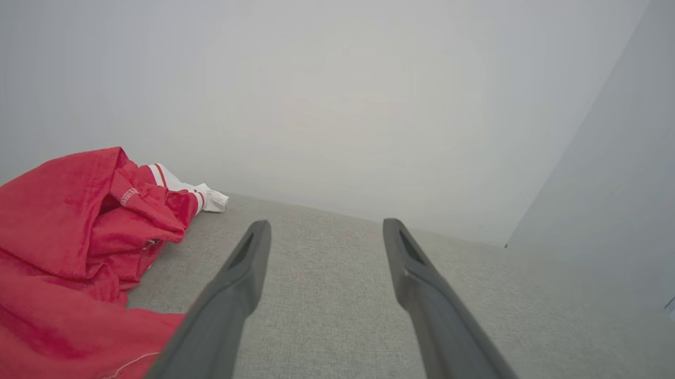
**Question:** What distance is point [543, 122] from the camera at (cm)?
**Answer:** I'd say 60.7 centimetres.

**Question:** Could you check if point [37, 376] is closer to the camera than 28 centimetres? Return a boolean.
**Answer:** True

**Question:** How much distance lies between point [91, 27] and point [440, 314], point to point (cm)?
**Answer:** Estimated: 62.9 centimetres.

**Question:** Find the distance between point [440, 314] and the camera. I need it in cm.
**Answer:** The camera is 6.6 centimetres from point [440, 314].

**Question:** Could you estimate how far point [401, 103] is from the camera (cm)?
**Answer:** 55.4 centimetres or so.

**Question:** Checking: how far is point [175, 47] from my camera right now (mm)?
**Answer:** About 458 millimetres from the camera.

